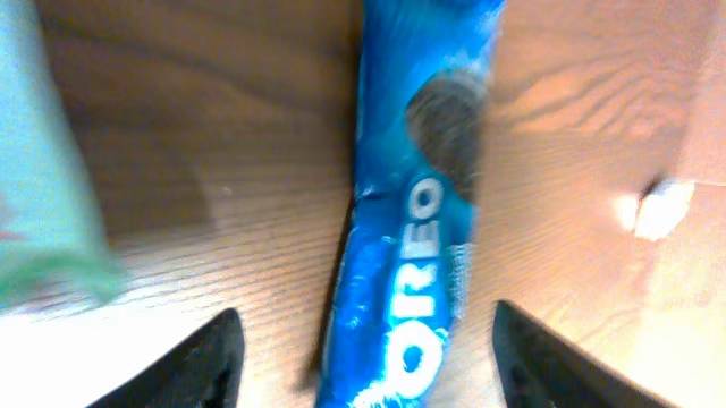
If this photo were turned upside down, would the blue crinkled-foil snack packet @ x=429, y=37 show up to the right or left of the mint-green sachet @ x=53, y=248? Left.
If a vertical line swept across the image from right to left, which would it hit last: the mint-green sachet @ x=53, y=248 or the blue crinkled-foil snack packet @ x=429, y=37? The mint-green sachet.
